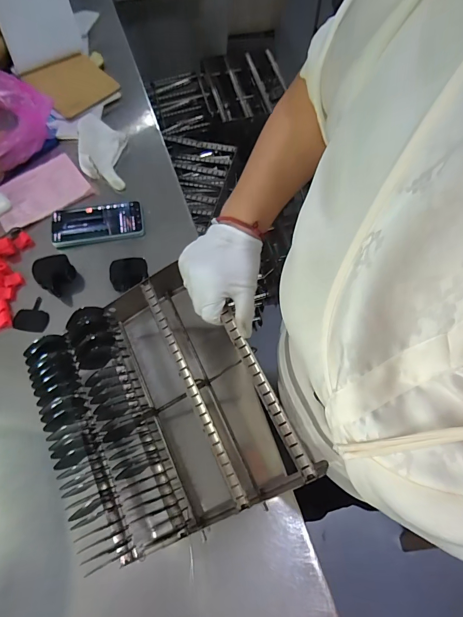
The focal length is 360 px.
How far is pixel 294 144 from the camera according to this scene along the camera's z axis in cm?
40.7

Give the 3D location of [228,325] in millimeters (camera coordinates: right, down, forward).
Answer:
(-3, 25, 426)

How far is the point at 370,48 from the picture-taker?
0.744 feet

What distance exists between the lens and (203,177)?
2.860 feet

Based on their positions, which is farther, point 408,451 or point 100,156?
point 100,156

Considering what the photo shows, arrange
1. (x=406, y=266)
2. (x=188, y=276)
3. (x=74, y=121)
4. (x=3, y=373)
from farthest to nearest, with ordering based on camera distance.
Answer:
(x=74, y=121) > (x=3, y=373) > (x=188, y=276) > (x=406, y=266)

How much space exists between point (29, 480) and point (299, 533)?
376 mm

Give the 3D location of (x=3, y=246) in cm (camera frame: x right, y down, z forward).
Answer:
(-39.7, -10.1, 63.1)

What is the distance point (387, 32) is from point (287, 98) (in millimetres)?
206

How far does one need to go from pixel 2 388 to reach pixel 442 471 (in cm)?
58.1

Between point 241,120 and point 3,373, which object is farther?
point 241,120

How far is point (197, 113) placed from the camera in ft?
4.128

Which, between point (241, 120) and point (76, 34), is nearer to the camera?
point (76, 34)

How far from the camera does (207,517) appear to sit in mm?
418

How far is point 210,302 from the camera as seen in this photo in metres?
0.402

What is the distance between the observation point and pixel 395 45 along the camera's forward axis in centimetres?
21.5

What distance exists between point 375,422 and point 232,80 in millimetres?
1368

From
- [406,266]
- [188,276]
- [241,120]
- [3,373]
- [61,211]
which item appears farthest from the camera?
[241,120]

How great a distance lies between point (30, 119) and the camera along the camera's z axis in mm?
723

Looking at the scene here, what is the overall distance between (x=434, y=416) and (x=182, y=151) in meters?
0.833

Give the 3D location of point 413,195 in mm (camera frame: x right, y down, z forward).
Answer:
(100, -60, 205)

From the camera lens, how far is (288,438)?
36.6 cm
